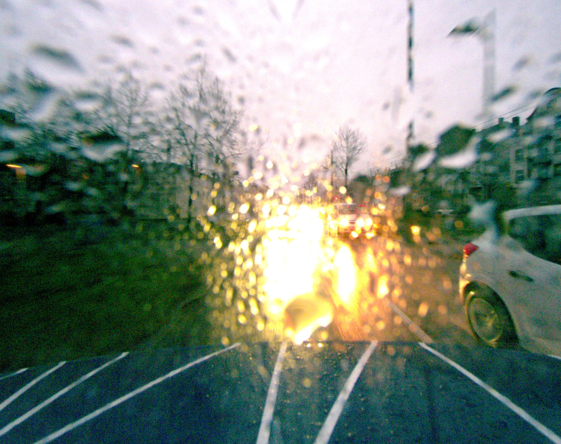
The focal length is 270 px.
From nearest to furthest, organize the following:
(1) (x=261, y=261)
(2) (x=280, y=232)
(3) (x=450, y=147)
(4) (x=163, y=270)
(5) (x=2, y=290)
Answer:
(5) (x=2, y=290)
(4) (x=163, y=270)
(1) (x=261, y=261)
(2) (x=280, y=232)
(3) (x=450, y=147)

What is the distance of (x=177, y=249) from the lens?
10.4 meters

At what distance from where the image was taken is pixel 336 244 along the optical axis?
504 inches

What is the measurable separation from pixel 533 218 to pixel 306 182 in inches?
1317

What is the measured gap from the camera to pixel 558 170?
36.1m

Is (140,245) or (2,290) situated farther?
(140,245)

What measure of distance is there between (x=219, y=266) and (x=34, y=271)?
13.9 feet

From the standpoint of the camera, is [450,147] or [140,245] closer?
[140,245]

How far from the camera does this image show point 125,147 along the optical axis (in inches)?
792

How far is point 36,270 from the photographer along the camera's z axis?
6.65 meters

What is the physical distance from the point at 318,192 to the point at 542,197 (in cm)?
3421

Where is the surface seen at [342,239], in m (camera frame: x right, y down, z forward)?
(2.96, 0.83, 12.80)

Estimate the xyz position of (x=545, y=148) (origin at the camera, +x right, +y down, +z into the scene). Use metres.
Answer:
(38.82, -10.77, 37.76)

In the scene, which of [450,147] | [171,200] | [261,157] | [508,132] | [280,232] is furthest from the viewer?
[450,147]

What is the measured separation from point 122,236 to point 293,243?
8.94 metres

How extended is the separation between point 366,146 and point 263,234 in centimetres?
1537

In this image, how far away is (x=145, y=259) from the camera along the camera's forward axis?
336 inches

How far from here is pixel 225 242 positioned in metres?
9.81

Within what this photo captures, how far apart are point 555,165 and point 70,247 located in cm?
5403

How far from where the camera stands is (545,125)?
123 ft

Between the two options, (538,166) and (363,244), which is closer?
(363,244)

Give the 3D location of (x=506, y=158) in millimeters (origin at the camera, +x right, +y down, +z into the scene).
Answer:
(42595, -12062, 48784)

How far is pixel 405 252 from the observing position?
889 centimetres
